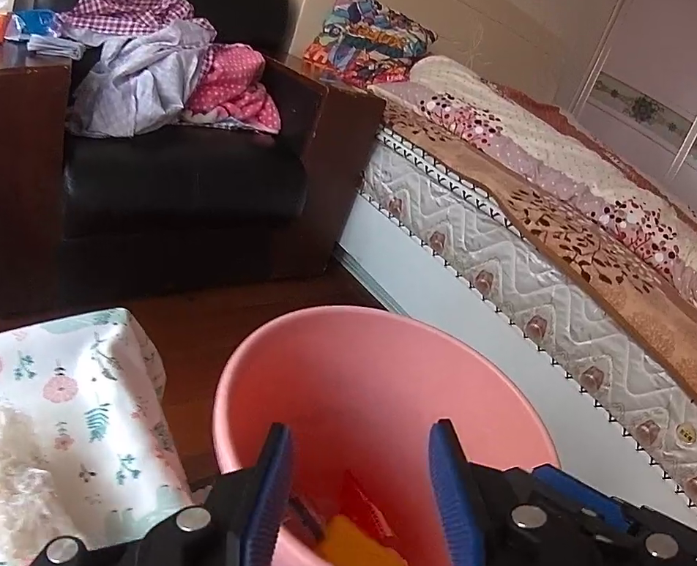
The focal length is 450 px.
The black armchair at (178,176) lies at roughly 86.2 centimeters from the camera.
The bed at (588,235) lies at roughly 86.7 centimeters from the camera.
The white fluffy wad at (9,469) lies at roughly 15.0 centimeters from the camera.
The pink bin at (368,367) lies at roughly 36.0 centimeters from the camera.
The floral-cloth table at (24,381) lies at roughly 22.4 centimeters from the camera.
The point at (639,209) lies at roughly 92.9 centimeters from the camera.
